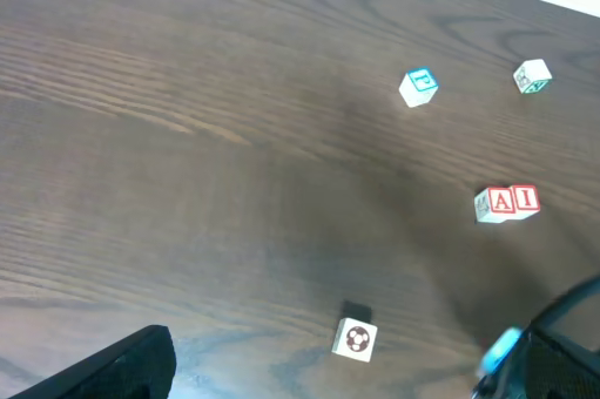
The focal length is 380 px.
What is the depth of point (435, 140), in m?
0.451
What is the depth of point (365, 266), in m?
0.384
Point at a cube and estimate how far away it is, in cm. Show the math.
Pixel: (532, 76)
Opposite edges: (524, 62), (539, 89)
Size in the image = √((539 − 524)² + (89 − 62)²) = 31 px
Real size ≈ 4.1 cm
Distance = focal length × real size ÷ size in the image = 380 × 4.1 ÷ 31 = 50.3 cm
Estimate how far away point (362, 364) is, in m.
0.353
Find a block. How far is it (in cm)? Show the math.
Pixel: (419, 86)
Opposite edges: (401, 95), (434, 78)
Size in the image = √((434 − 401)² + (95 − 78)²) = 37 px
Real size ≈ 4.1 cm
Distance = focal length × real size ÷ size in the image = 380 × 4.1 ÷ 37 = 42.1 cm
